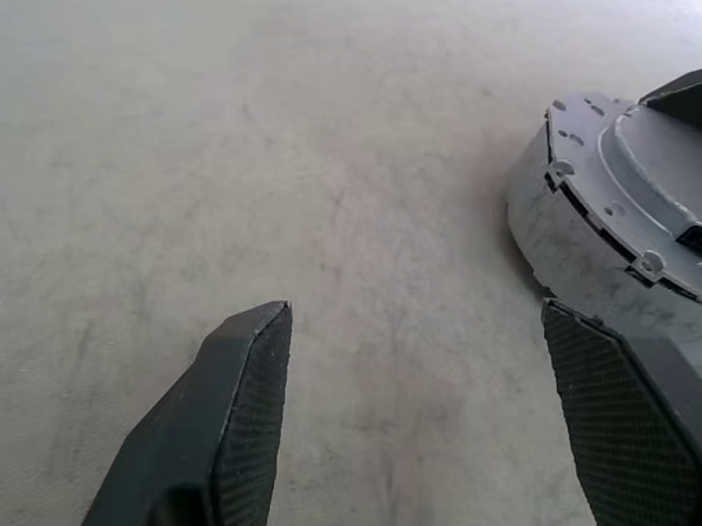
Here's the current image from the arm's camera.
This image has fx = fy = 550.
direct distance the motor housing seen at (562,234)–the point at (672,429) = 3.9 inches.
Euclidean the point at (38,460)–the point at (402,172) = 5.3 inches.
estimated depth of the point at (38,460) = 3.8 inches.
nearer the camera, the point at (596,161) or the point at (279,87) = The point at (596,161).
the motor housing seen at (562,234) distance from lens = 6.0 inches.
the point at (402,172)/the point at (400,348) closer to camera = The point at (400,348).
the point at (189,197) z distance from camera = 5.9 inches.
